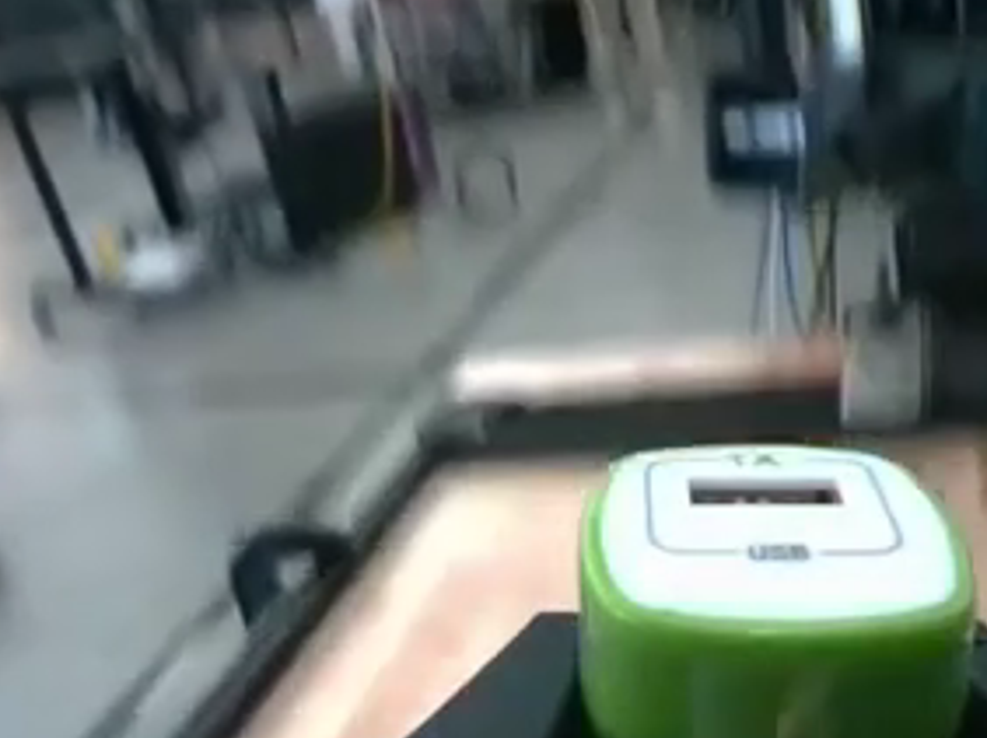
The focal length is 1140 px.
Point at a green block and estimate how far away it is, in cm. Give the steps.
Location: (771, 554)
Opposite edges: (589, 717), (960, 717)
Span in the image = 960 − 589 = 371 px
Actual span ≈ 2.8 cm
Depth = focal length × actual span ÷ span in the image = 1140 × 2.8 ÷ 371 = 8.6 cm
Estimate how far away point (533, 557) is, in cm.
65.7
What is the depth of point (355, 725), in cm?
55.0
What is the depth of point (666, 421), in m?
0.76
